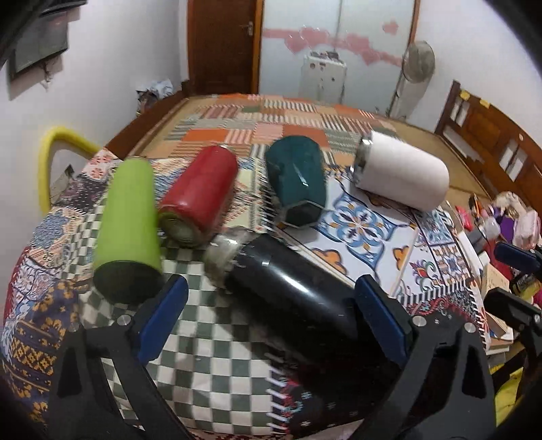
Depth reading at the long cylindrical metal flask at <298, 291>? I need it in cm.

11.0cm

What is the distance between the camera and the dark teal faceted cup? I need it in cm.

19.2cm

Quick one: the spot at <287, 181> or the spot at <269, 254>, which is farther out from the camera?

the spot at <287, 181>

Where in the image do you see a red metal tumbler, and how far from the camera (in cm)?

<200, 196>, 17.8cm

